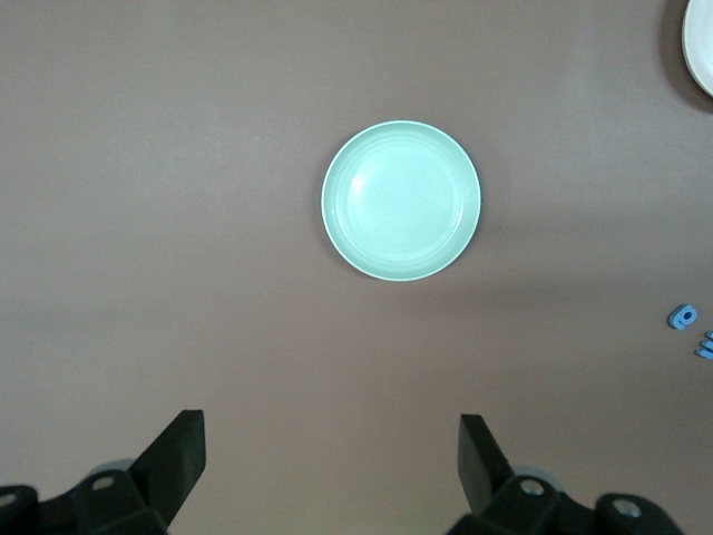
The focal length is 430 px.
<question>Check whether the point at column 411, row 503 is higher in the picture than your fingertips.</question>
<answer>No.</answer>
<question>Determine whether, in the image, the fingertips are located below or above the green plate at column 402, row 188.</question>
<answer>Below.</answer>
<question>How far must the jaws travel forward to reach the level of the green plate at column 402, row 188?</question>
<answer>41 centimeters.</answer>
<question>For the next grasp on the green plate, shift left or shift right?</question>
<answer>Right.</answer>
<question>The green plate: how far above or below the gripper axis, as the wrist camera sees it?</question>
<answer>13 centimeters up.</answer>
